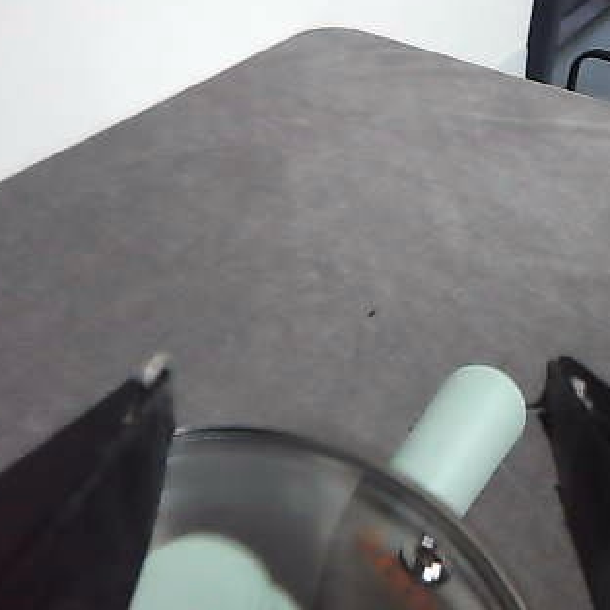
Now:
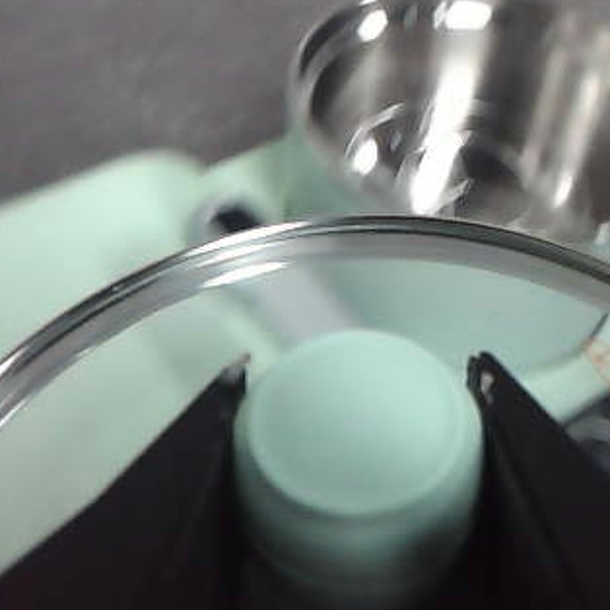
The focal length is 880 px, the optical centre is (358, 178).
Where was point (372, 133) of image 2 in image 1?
out of view
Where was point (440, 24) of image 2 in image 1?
hidden
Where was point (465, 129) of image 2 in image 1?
out of view
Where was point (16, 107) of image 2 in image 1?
out of view
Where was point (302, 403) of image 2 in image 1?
moved
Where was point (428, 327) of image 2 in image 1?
out of view
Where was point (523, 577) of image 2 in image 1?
on the gripper
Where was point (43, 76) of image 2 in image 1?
out of view
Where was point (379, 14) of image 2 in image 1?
out of view
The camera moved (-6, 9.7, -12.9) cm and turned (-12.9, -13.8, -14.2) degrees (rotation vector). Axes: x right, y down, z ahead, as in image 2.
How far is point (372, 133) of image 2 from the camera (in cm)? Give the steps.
Match in image 1: out of view, so can't triangulate
Depth ≈ 40.0 cm
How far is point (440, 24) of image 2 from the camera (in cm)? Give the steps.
Match in image 1: hidden, so can't triangulate
Depth ≈ 39.8 cm
